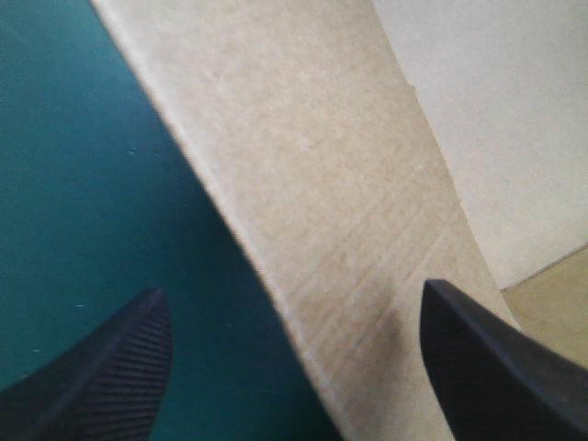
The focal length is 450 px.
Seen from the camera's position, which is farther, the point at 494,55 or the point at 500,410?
the point at 494,55

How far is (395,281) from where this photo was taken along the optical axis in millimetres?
134

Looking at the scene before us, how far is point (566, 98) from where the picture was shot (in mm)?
220

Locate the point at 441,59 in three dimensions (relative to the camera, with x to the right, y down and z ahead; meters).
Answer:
(0.069, -0.064, 0.210)

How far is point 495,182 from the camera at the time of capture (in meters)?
0.222

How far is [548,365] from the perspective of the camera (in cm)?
7.7

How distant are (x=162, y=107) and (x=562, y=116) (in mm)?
208

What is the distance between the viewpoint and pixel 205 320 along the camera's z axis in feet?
0.707

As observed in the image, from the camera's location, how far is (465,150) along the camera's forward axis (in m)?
0.218

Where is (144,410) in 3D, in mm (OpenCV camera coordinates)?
(-32, 47, 101)

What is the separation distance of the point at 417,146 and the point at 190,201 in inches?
4.04

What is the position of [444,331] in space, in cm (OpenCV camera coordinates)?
(3.4, 3.0, 10.3)

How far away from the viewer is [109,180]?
201mm

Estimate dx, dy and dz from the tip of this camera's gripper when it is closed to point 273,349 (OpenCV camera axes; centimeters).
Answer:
(-1.0, 4.2, 10.2)

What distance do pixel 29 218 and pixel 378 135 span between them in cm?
15.2

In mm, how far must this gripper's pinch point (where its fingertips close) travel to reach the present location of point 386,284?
28

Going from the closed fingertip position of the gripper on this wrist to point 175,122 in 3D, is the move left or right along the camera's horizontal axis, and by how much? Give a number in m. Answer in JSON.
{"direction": "left", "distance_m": 0.023}

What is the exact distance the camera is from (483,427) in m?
0.086

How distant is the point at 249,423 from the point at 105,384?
0.164 meters

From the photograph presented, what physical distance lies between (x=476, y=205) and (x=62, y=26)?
0.661 ft

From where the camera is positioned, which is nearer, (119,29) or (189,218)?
(119,29)

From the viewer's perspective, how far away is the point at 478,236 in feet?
0.735

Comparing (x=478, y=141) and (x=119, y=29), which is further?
(x=478, y=141)

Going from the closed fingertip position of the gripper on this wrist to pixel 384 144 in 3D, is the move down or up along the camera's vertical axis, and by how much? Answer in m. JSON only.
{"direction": "up", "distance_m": 0.050}
